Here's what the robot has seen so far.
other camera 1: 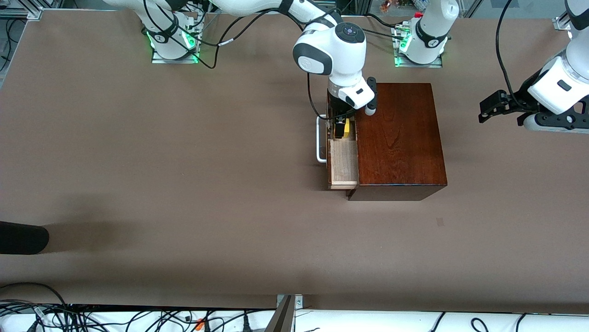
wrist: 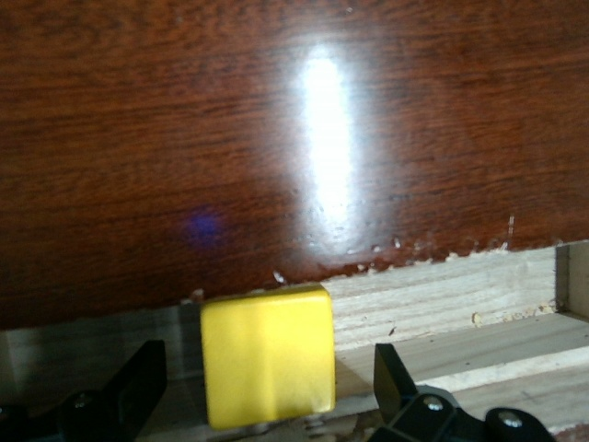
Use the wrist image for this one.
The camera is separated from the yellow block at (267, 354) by 13.4 centimetres.
